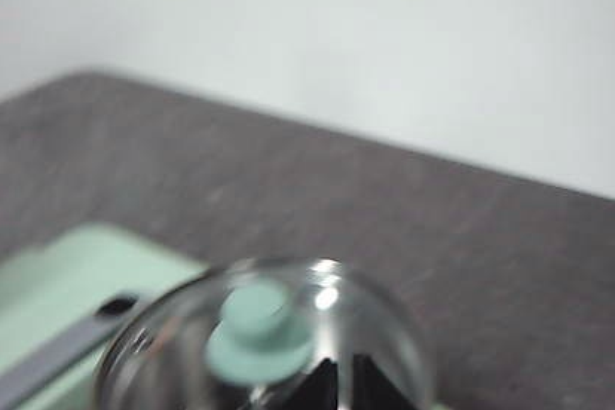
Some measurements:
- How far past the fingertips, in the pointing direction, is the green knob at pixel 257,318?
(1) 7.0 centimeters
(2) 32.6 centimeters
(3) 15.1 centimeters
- 3
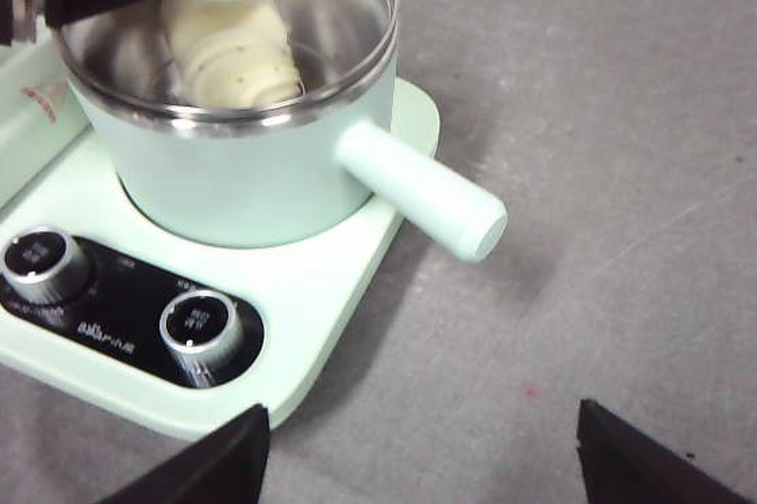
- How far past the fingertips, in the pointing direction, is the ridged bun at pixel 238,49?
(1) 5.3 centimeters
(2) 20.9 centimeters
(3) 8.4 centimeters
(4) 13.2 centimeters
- 2
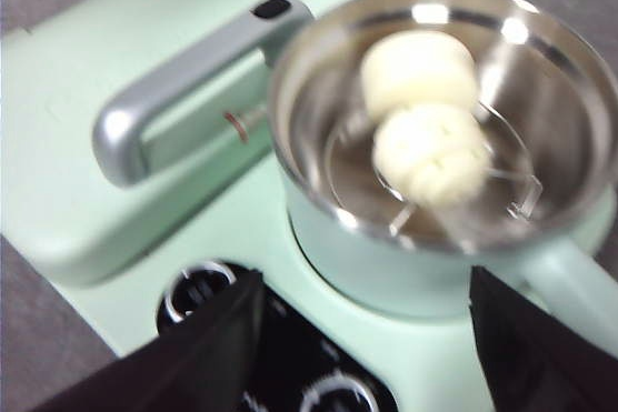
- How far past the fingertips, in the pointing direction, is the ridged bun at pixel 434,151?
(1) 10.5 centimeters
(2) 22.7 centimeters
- 1
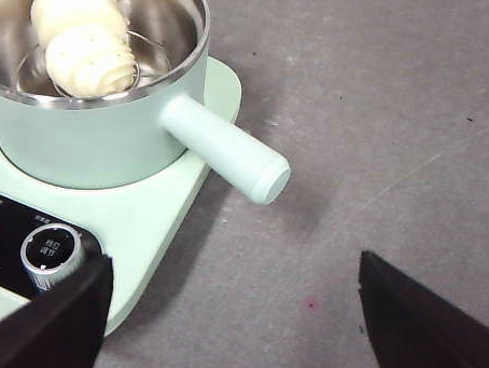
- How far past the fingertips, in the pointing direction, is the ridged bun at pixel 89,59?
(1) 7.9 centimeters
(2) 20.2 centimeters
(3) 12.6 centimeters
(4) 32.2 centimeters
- 2
